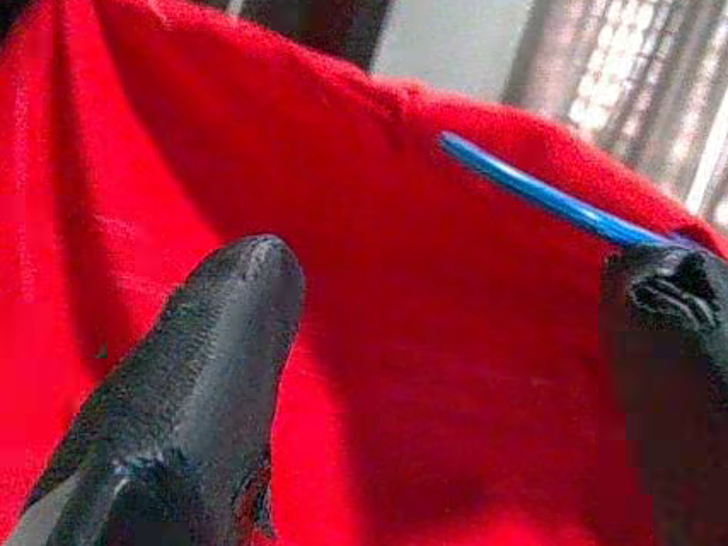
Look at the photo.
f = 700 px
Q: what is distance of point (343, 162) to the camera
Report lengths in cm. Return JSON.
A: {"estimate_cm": 22.4}
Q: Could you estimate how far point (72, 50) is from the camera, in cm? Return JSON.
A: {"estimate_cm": 25.0}
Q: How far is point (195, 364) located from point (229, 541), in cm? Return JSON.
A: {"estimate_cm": 1.8}
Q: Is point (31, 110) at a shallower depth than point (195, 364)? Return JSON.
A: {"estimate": false}
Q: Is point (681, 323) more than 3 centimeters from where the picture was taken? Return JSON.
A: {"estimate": true}
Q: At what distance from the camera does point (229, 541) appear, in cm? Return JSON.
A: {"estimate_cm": 7.0}
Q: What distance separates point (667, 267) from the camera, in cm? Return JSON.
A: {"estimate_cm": 8.1}
